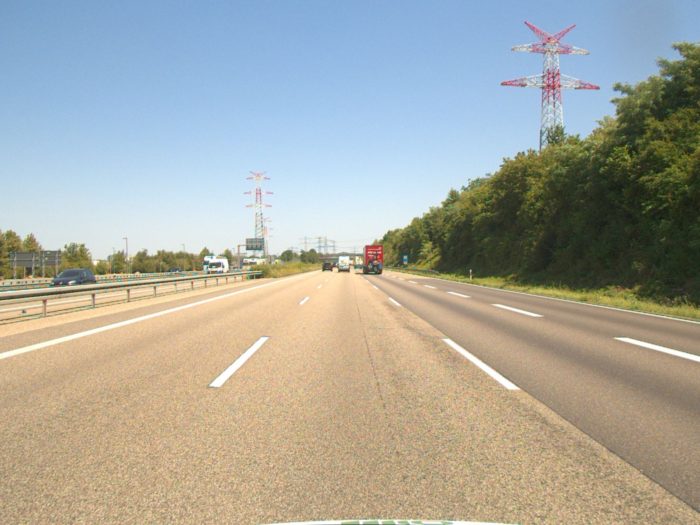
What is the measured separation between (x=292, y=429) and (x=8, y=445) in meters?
2.45

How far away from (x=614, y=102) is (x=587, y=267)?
915cm

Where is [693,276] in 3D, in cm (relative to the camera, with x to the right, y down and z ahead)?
(1405, 55, 2873)

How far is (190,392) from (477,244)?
6876 centimetres

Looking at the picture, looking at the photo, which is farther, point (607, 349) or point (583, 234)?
point (583, 234)

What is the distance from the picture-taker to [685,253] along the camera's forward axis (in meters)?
30.0

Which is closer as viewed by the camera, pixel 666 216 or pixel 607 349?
pixel 607 349

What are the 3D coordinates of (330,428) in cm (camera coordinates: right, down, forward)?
(-19, 151, 677)

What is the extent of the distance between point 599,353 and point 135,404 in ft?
26.8

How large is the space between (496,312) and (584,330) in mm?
6332

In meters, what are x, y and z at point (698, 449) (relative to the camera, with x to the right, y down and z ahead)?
(2.98, 1.52, 6.01)

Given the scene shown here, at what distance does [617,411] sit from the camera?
7.59 metres

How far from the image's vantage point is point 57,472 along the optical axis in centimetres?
532

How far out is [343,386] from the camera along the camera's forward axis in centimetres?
913

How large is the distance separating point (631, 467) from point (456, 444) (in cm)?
143

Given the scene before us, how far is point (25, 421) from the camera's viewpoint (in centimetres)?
705

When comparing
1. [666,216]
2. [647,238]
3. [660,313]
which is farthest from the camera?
[647,238]

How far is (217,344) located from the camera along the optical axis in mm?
13692

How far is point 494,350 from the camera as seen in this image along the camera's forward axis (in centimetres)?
1291

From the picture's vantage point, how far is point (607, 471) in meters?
5.32

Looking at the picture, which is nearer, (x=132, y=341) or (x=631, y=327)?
(x=132, y=341)

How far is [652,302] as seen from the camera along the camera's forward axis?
24124mm

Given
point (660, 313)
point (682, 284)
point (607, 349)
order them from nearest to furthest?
1. point (607, 349)
2. point (660, 313)
3. point (682, 284)
